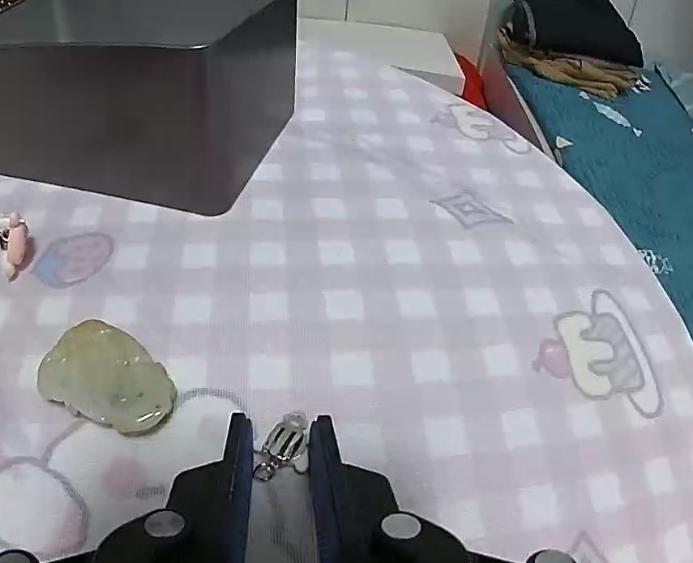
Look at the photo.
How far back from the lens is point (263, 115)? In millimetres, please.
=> The camera is 197 millimetres from point (263, 115).
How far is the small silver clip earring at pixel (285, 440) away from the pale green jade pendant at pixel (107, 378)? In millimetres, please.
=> About 52 millimetres.
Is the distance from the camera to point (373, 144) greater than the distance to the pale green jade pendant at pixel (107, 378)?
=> Yes.
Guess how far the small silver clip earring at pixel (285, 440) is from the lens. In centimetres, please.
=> 12.9 centimetres or so.
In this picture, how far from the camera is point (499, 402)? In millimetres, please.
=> The depth is 144 millimetres.
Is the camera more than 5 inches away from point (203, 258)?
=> Yes.
